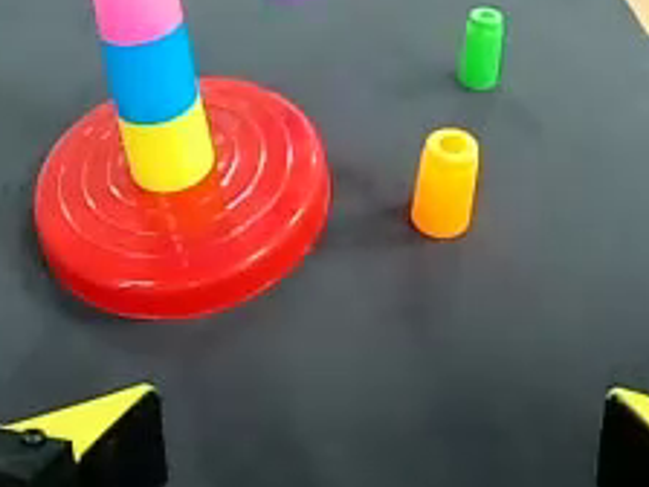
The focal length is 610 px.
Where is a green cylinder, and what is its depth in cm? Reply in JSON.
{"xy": [482, 53], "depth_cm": 41.2}
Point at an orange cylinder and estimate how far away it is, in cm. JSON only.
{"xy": [450, 155], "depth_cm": 29.6}
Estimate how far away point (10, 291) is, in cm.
28.0
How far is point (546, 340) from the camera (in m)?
0.282
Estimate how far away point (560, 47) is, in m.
0.480
